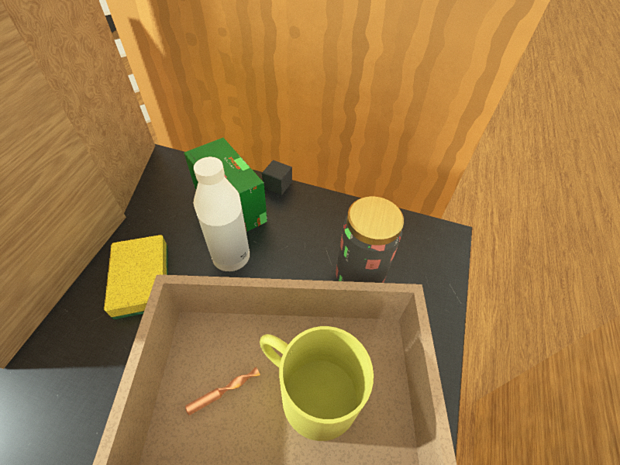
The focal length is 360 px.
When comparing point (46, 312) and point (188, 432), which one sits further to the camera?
point (46, 312)

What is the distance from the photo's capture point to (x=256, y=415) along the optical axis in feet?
1.25

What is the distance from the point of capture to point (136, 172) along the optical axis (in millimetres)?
586

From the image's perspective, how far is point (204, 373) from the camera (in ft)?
1.33

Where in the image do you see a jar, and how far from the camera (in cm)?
(369, 240), 37.6 cm

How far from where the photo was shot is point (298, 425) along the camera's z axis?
337 millimetres

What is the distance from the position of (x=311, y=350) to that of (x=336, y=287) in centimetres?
7.3

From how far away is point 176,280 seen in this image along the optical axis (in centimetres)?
39.6

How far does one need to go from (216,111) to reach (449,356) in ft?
2.53

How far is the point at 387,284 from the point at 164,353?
265 millimetres

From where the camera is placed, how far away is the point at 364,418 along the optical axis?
0.38 m

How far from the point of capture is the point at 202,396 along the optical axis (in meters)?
0.38

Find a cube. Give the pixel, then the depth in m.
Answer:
(277, 177), 0.560 m

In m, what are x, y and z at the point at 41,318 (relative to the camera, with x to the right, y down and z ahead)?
(-0.329, 0.105, 0.435)

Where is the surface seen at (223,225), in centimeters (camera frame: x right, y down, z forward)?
(-10.1, -0.8, 41.6)

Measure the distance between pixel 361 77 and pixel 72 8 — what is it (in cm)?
48.5

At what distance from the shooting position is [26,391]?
391 millimetres

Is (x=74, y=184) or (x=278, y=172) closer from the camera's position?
(x=74, y=184)

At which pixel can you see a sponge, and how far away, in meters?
(134, 274), 0.454 meters

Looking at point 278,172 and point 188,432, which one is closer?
point 188,432
